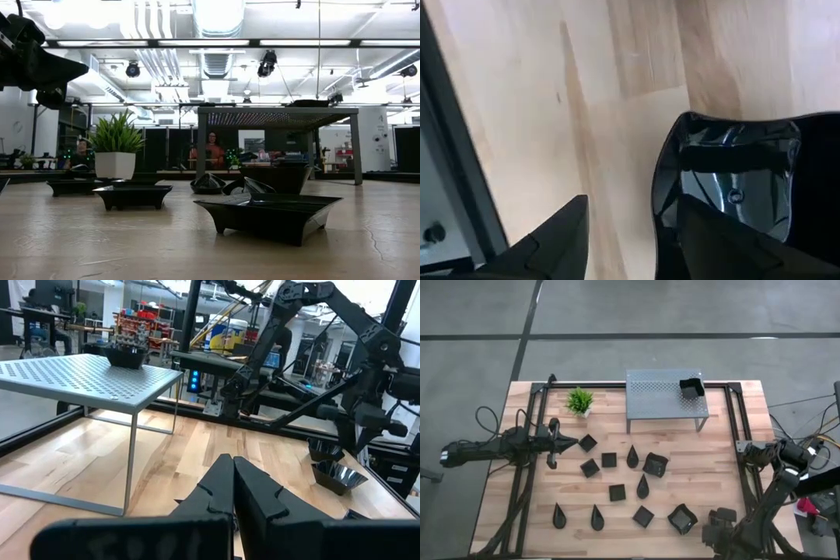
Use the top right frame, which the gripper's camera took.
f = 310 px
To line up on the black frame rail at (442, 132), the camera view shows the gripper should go up.
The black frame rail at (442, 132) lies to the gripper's left.
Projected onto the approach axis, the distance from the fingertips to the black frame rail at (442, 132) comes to 31 mm.
